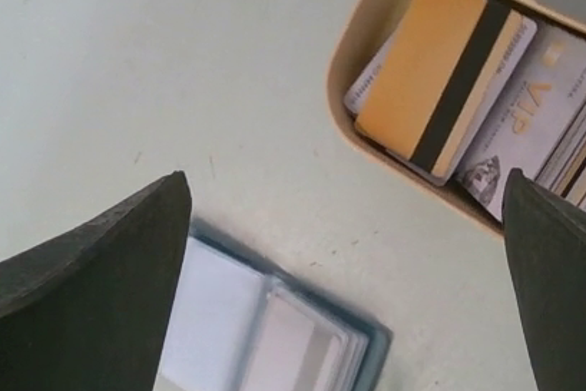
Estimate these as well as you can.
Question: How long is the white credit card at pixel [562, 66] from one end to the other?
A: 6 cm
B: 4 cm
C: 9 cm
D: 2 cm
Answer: C

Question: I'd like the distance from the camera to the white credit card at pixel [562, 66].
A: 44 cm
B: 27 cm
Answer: B

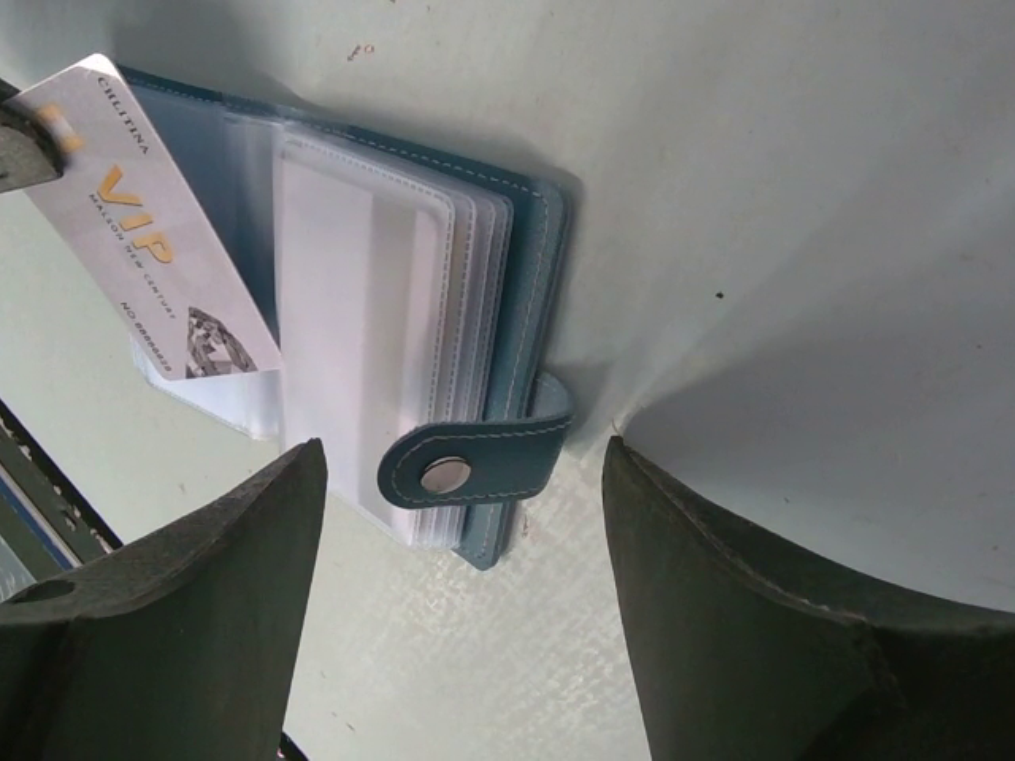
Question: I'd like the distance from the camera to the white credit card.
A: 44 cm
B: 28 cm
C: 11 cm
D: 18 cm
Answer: D

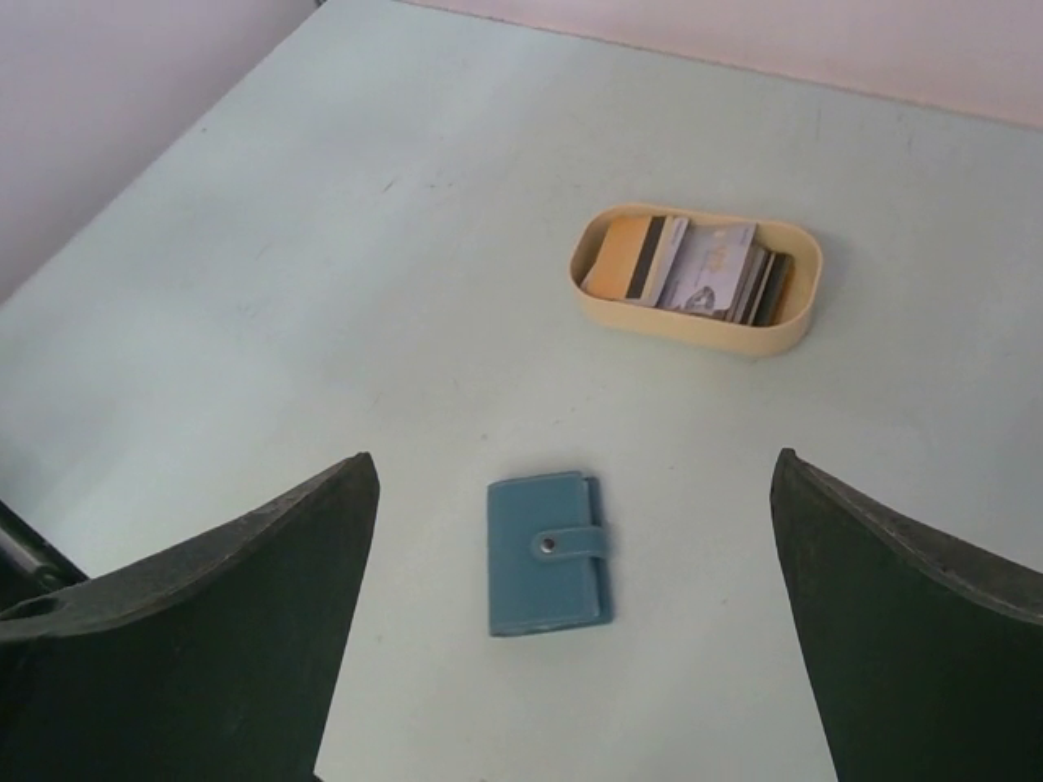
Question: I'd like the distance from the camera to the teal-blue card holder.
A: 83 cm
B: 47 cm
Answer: B

